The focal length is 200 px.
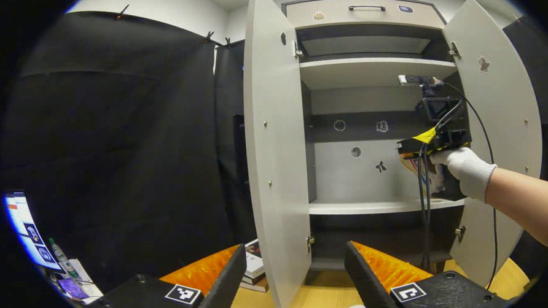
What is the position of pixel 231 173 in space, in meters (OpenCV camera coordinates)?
(-0.254, 0.133, 1.150)

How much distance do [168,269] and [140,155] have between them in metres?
0.629

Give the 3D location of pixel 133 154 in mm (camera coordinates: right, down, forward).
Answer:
(-604, -7, 676)

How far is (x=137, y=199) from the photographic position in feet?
2.210

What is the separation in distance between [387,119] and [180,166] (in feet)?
3.142

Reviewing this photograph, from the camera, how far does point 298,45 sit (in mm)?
508

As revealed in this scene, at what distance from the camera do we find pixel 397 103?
62.7 centimetres

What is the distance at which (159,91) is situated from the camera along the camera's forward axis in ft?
2.571

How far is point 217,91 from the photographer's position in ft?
3.763

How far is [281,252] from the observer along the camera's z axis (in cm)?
31.5

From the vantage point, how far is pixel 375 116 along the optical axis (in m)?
0.664

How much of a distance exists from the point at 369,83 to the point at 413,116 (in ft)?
0.769

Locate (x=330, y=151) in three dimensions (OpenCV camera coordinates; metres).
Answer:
(0.216, -0.010, 0.735)

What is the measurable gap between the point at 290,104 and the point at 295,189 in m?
0.207

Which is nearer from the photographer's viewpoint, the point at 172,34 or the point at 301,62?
the point at 301,62

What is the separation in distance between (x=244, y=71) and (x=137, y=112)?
71.6 centimetres

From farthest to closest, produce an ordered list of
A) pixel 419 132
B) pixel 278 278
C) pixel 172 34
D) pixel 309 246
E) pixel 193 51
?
pixel 193 51
pixel 172 34
pixel 419 132
pixel 309 246
pixel 278 278

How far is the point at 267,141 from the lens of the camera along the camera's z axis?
0.958ft

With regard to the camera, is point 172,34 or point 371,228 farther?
point 172,34

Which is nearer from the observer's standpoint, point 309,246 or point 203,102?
point 309,246

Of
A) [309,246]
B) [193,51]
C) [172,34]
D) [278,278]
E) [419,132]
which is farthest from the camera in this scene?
[193,51]

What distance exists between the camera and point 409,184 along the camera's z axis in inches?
24.82

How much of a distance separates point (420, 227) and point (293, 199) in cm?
57.3
